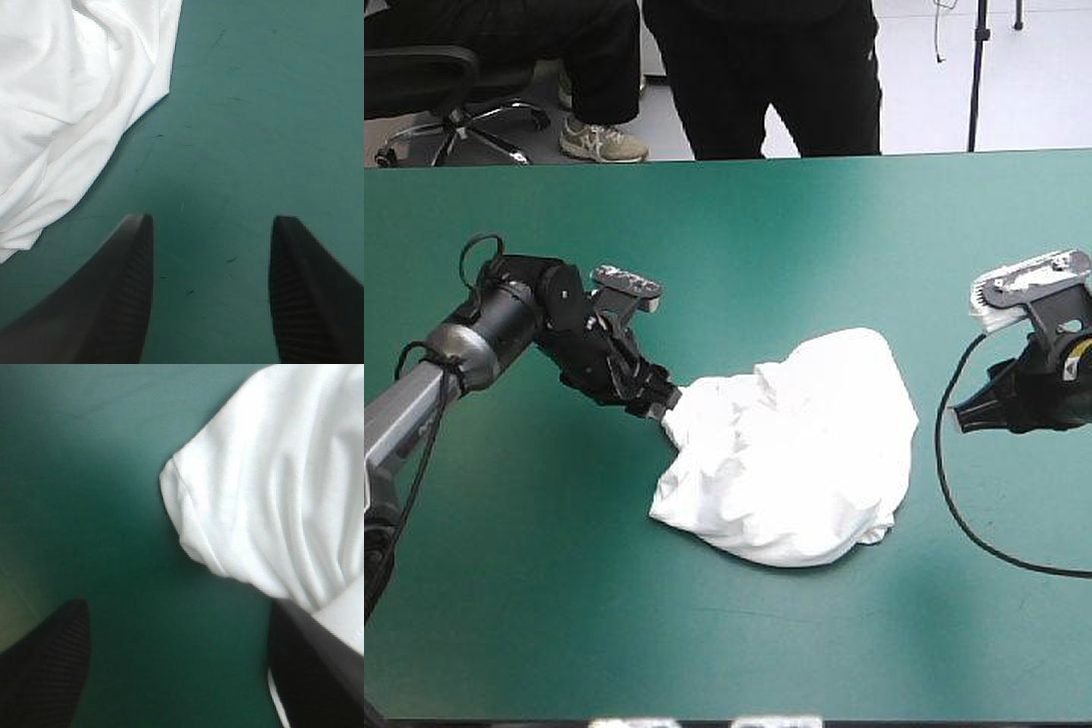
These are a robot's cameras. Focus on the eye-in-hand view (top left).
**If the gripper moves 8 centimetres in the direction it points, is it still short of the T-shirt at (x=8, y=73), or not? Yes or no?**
yes

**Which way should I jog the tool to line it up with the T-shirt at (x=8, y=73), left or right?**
left

